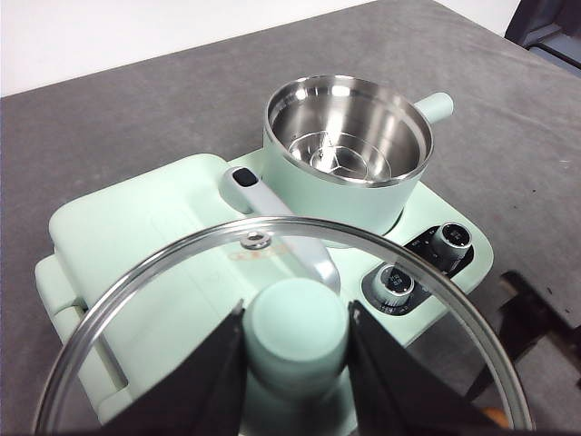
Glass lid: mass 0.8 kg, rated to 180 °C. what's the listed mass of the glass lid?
0.8 kg
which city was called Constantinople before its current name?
Istanbul
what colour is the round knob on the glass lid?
Mint green
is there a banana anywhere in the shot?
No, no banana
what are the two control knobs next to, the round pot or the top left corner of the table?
The round pot
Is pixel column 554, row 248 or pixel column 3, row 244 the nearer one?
Closer: pixel column 3, row 244
